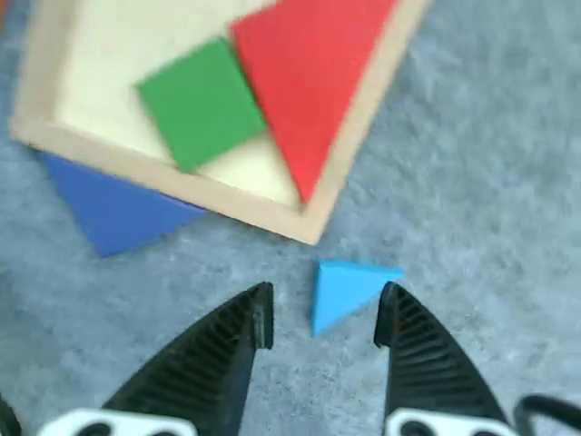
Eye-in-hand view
the red triangle located at (313, 74) depth:
14.2 cm
the green square depth:
14.4 cm
the green square width estimate:
3.6 cm
depth at the light blue triangle located at (345, 286):
16.4 cm
